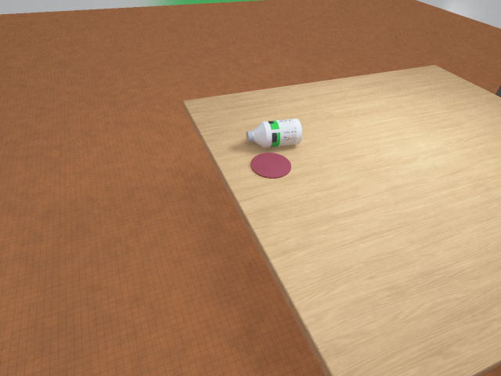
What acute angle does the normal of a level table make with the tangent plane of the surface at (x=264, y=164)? around 90 deg
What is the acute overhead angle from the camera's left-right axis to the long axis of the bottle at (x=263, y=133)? around 15 deg
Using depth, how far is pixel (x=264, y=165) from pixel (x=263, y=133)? around 8.8 centimetres
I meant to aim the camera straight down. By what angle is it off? around 49 deg
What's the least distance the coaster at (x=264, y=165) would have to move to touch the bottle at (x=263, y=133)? around 1.5 centimetres
